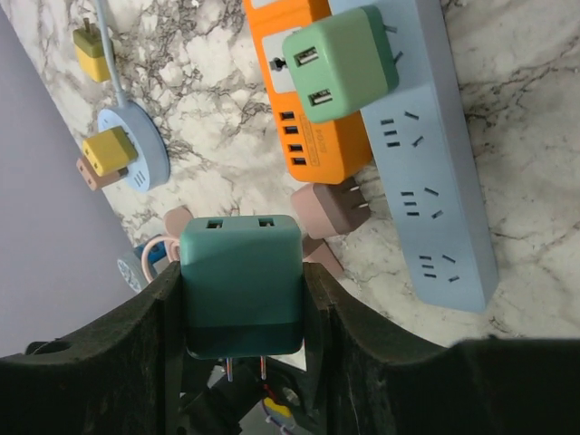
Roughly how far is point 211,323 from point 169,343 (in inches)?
0.92

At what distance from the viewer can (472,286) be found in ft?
0.74

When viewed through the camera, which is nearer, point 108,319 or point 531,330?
point 108,319

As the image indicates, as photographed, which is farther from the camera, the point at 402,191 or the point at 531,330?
the point at 531,330

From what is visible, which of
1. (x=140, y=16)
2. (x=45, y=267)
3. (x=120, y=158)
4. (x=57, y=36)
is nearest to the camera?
(x=140, y=16)

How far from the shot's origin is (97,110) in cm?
52.5

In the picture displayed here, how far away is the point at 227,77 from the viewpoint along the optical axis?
31.7 cm

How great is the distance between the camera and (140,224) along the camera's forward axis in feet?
2.04

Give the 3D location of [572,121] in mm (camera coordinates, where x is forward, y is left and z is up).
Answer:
(181, -125, 42)

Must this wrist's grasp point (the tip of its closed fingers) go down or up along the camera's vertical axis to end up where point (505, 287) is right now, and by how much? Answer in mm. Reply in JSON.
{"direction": "down", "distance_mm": 23}

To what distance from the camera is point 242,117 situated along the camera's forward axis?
0.33 m

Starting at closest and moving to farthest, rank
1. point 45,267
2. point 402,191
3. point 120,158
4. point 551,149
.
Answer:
1. point 551,149
2. point 402,191
3. point 120,158
4. point 45,267

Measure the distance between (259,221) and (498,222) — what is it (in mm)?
156

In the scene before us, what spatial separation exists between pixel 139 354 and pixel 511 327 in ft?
0.81

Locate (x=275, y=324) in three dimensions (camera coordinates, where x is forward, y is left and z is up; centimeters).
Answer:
(12.9, 0.5, -3.5)

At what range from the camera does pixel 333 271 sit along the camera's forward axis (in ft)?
1.09

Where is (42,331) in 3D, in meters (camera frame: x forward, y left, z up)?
(0.647, 0.428, -0.197)

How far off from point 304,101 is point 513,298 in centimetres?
17.5

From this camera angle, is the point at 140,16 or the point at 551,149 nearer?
the point at 551,149

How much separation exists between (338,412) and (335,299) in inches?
1.09

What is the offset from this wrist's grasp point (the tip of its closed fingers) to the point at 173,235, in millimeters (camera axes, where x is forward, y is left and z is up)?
(325, 127, -2)

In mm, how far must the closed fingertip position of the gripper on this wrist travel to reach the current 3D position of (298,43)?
96

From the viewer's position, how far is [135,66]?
405 mm

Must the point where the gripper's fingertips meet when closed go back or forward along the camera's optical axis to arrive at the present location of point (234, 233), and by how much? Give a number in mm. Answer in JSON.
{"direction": "back", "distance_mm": 24}

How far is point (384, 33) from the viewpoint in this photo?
0.18 meters

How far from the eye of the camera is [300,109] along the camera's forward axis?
0.24m

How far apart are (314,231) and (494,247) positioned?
0.12 m
